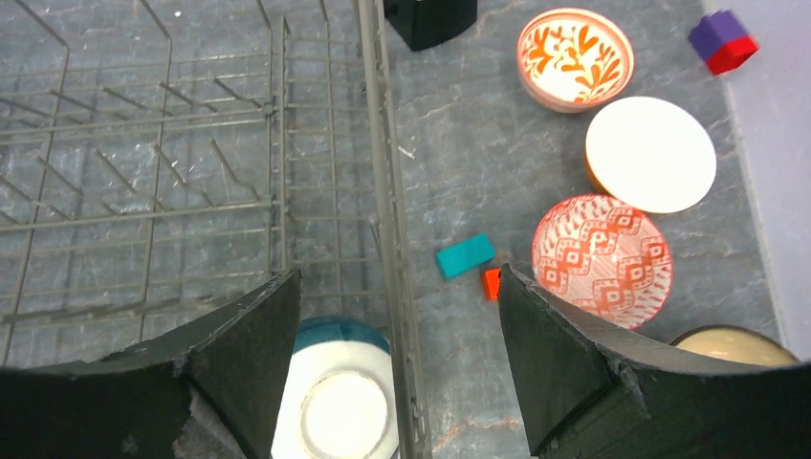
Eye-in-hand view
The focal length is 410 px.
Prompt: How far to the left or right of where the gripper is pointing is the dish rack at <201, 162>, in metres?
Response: left: 0.212 metres

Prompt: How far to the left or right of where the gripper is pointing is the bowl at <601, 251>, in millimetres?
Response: right: 188 millimetres

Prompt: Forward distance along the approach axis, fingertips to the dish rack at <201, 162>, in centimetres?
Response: approximately 24.9 centimetres

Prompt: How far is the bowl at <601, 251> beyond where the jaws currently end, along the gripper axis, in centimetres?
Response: approximately 14.9 centimetres

